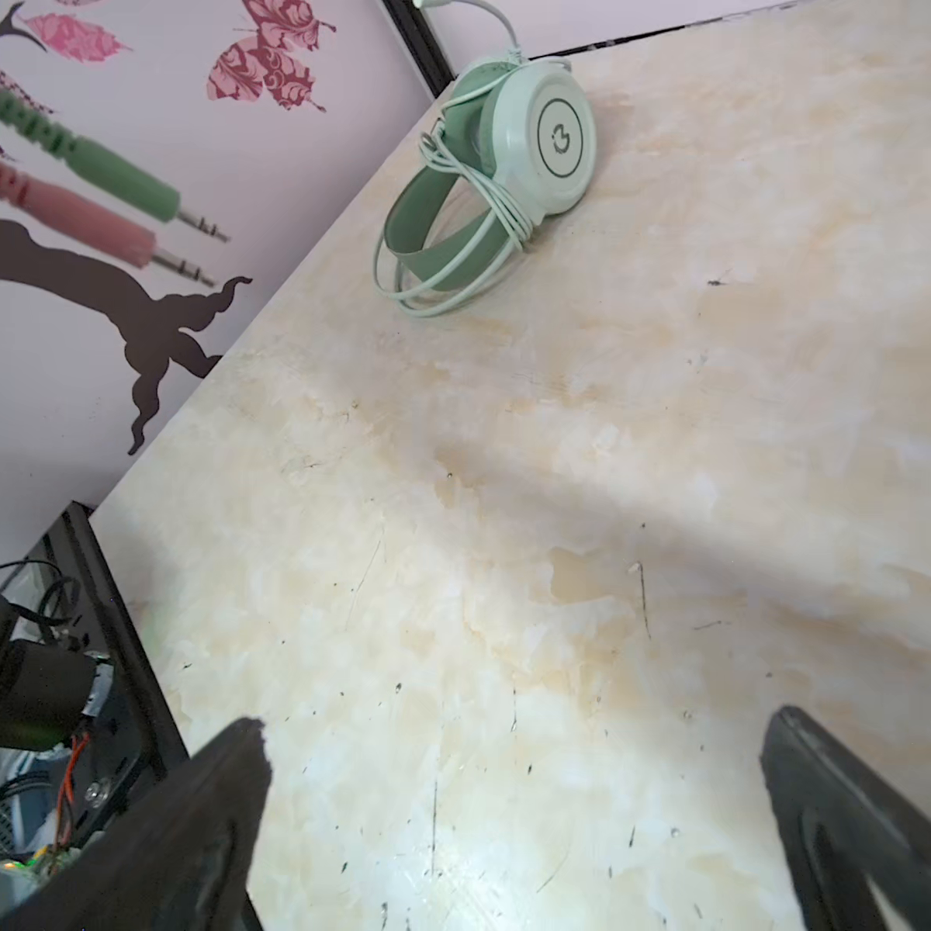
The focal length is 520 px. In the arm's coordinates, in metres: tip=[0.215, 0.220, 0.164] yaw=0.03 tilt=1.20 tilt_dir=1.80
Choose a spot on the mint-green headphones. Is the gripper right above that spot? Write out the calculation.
Mint-green headphones: pixel (513, 137)
Spot straight below the gripper: (692, 819)
Gap right in the image ≈ -0.025 m
Gap up in the image ≈ 0.382 m
Image right, in the arm's axes = (cos(yaw), sin(yaw)) = (cos(0.03), sin(0.03)) = (1.000, 0.030)
Image up, in the arm's axes = (-sin(yaw), cos(yaw)) = (-0.030, 1.000)
Move = gap right × image right + gap up × image up = -0.025 × (1.000, 0.030) + 0.382 × (-0.030, 1.000) = (-0.036, 0.381) m
Target = tip + move = (0.215, 0.220) + (-0.036, 0.381) = (0.179, 0.601) m
Length of the move = √((-0.036)² + 0.381²) = 0.383 m
Lined up (within 0.02 m)? 0.383 ≥ 0.02, so no
